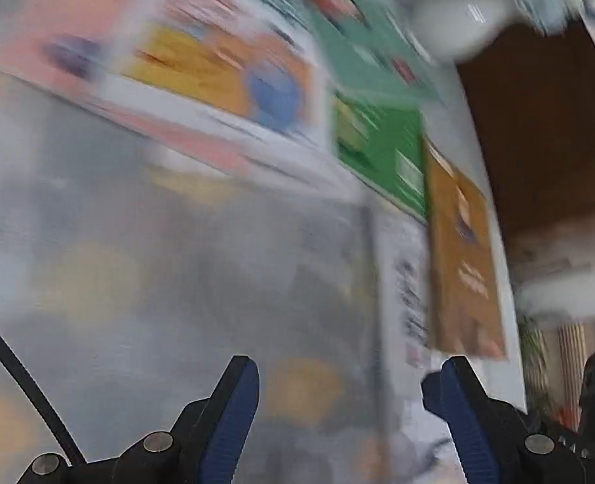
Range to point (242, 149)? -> 229 mm.
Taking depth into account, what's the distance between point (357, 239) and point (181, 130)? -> 150 mm.
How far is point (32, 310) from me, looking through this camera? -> 148 mm.
